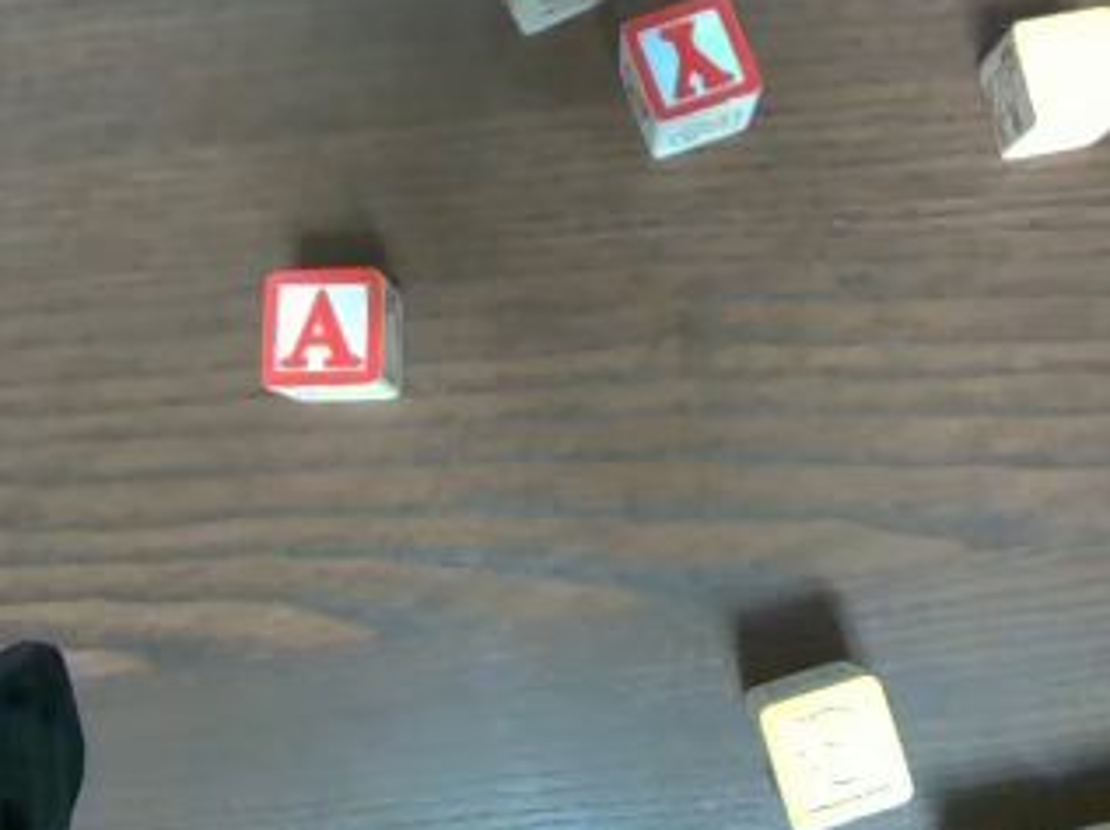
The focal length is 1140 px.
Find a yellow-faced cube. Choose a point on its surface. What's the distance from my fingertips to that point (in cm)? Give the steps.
Where the fingertips would meet: pixel (606, 713), depth ≈ 9.5 cm
Yellow-faced cube: pixel (831, 751), depth ≈ 27.1 cm
Forward = object depth - fingertip depth = 27.1 - 9.5 = 17.6 cm
Right of the fingertips ≈ 5.2 cm
Down from the fingertips ≈ 7.1 cm
Total distance = √(forward² + right² + down²) = √(17.6² + 5.2² + 7.1²) = 19.7 cm
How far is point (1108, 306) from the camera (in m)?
0.324
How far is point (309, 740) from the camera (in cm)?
29.9
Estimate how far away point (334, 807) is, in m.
0.296
